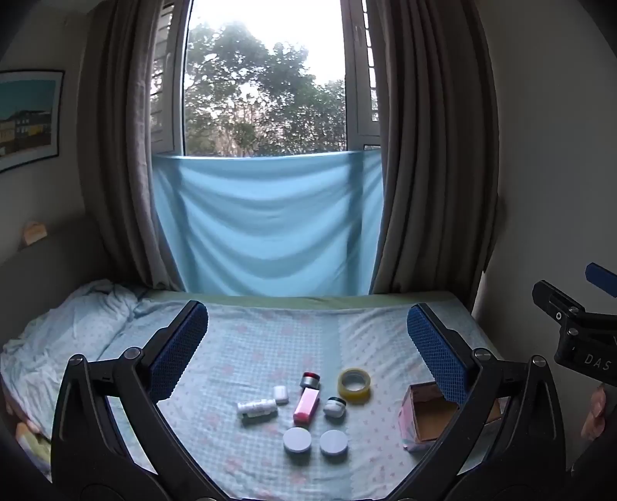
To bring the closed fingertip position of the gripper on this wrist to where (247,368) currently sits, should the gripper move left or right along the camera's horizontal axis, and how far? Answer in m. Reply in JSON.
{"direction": "left", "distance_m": 0.199}

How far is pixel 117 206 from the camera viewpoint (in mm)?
911

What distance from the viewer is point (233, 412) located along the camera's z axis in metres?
0.510

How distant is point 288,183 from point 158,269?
776mm

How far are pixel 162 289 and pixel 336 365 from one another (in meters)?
0.959

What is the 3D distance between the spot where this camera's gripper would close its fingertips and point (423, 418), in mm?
639

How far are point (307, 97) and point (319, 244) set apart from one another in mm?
736

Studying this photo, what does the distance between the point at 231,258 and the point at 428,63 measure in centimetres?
134.1

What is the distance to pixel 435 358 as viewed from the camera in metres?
0.081

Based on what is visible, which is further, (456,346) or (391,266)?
(391,266)

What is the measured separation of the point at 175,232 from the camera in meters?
1.182

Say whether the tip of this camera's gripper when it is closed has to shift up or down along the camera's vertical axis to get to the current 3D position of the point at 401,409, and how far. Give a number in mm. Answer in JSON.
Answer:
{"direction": "down", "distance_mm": 435}

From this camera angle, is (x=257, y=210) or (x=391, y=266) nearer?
(x=391, y=266)

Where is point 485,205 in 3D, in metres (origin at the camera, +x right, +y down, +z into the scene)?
(0.790, -0.143, 0.841)

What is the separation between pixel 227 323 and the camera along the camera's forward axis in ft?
2.852

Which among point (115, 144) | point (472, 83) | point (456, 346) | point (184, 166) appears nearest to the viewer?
point (456, 346)

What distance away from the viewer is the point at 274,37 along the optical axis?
2.912 ft

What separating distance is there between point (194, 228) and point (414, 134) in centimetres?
114.8

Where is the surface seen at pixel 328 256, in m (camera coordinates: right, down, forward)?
(0.103, 0.096, 1.215)

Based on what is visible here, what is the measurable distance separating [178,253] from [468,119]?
162.5 cm

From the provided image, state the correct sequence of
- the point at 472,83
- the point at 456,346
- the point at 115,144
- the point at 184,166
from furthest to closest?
the point at 184,166 → the point at 115,144 → the point at 472,83 → the point at 456,346

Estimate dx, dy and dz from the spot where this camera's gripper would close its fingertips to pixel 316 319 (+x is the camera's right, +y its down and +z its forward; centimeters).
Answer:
(3.3, 28.7, 76.5)

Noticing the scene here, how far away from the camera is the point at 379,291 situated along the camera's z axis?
3.538 feet

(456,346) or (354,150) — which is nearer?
(456,346)

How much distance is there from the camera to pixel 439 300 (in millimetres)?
940

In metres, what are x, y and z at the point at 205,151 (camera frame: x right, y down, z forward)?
(-0.532, -0.444, 1.092)

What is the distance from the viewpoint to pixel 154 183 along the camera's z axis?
1.073 m
